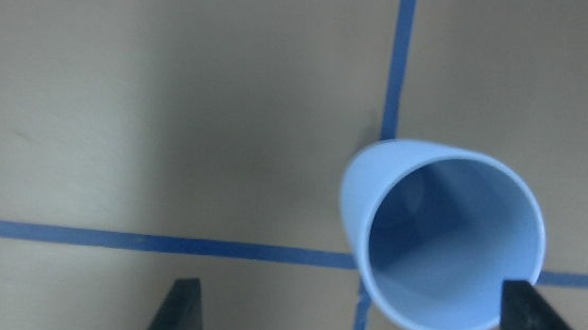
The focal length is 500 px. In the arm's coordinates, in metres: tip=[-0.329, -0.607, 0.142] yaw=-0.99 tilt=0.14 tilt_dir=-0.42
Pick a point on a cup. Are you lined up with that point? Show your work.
Cup: pixel (445, 223)
Spot straight below the gripper: (303, 198)
Error right in the image: about 0.077 m
Error up in the image: about -0.011 m
Image right, in the arm's axes = (cos(yaw), sin(yaw)) = (cos(-0.99), sin(-0.99)) = (0.549, -0.836)
Image up, in the arm's axes = (-sin(yaw), cos(yaw)) = (0.836, 0.549)
Move = error right * image right + error up * image up = 0.077 * (0.549, -0.836) + (-0.011) * (0.836, 0.549) = (0.033, -0.070) m
Goal = tip + move = (-0.329, -0.607) + (0.033, -0.070) = (-0.296, -0.677) m
Distance to move = sqrt(0.033^2 + (-0.070)^2) = 0.077 m
Lined up (within 0.02 m)? 0.077 >= 0.02, so no
